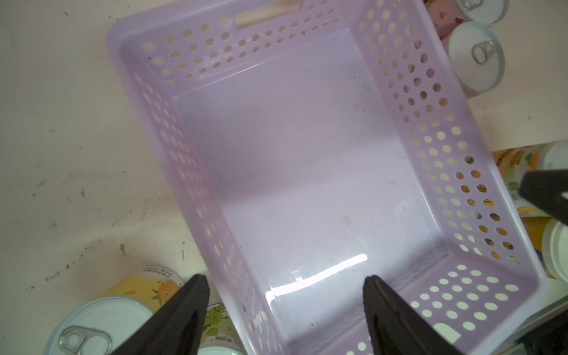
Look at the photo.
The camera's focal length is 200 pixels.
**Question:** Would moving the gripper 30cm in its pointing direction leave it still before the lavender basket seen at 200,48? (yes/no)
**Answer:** no

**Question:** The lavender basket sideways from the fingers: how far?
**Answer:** 7.4cm left

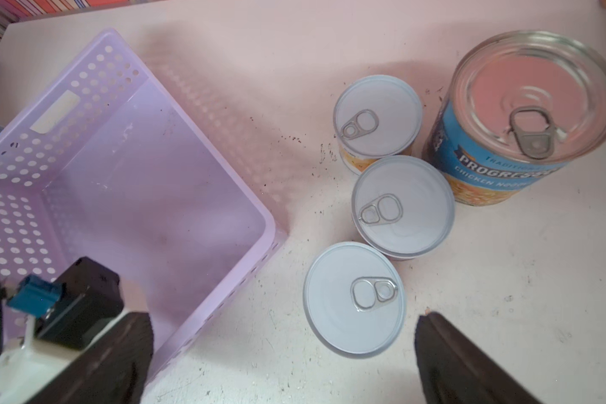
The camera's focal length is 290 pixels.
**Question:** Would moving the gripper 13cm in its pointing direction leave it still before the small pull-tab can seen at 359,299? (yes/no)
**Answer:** no

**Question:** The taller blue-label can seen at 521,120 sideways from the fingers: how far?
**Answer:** 14.5cm right

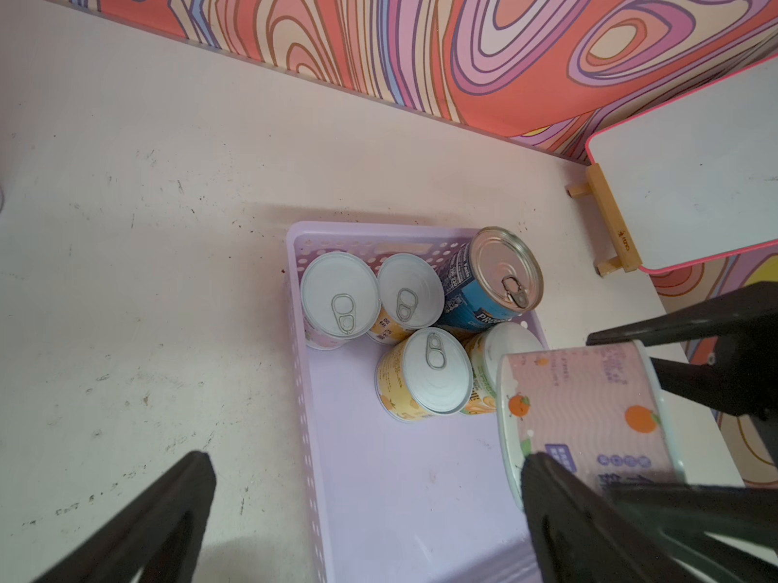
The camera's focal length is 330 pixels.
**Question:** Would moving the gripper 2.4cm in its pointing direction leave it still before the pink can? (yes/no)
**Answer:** yes

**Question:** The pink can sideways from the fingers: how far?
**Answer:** 9.7cm right

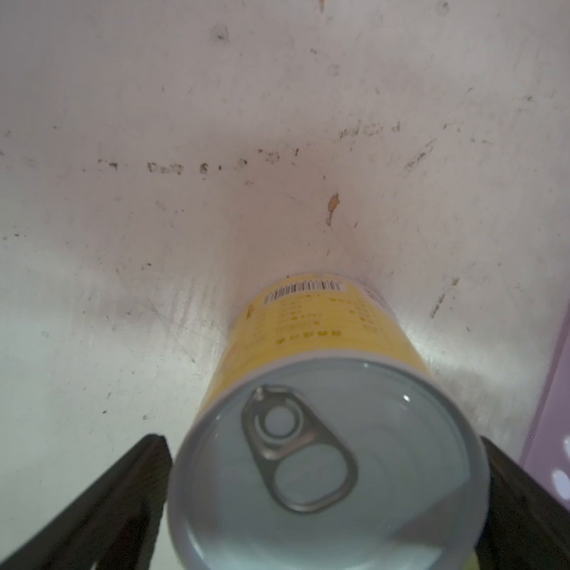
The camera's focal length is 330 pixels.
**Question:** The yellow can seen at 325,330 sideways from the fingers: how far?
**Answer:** 0.3cm right

